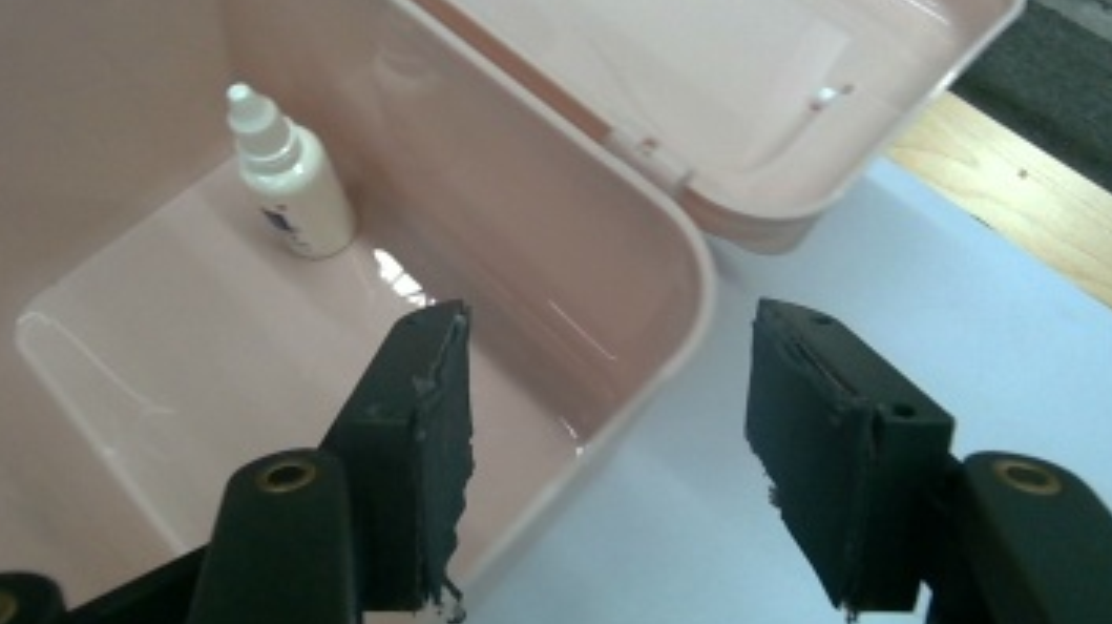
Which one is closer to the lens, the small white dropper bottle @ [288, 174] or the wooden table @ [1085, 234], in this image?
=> The small white dropper bottle
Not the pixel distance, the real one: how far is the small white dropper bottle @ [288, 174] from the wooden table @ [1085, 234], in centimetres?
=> Approx. 35.4 centimetres
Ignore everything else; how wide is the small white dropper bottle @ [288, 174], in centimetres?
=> Approx. 2.9 centimetres
